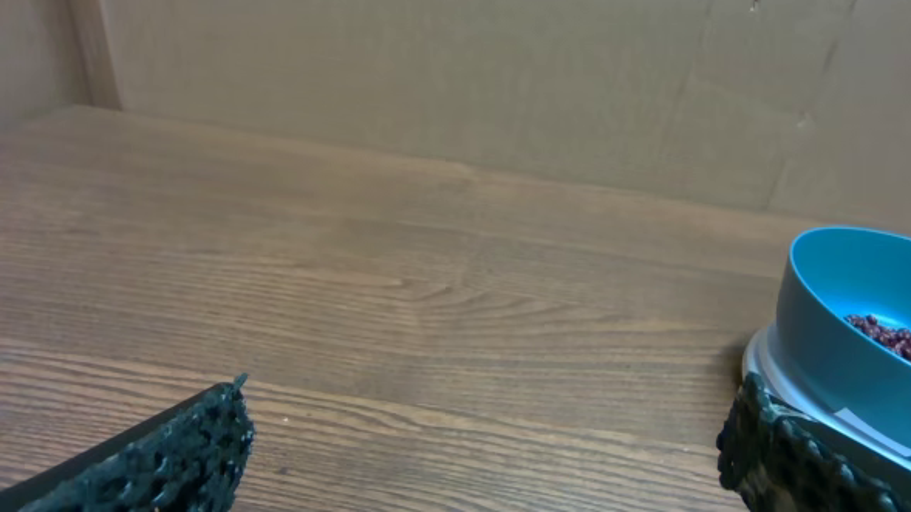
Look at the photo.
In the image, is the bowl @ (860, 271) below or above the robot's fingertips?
Above
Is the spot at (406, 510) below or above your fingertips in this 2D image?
Below
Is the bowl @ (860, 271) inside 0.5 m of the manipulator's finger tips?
Yes
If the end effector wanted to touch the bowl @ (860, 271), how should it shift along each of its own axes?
0.261 m to the right, then 0.108 m down, then 0.239 m forward
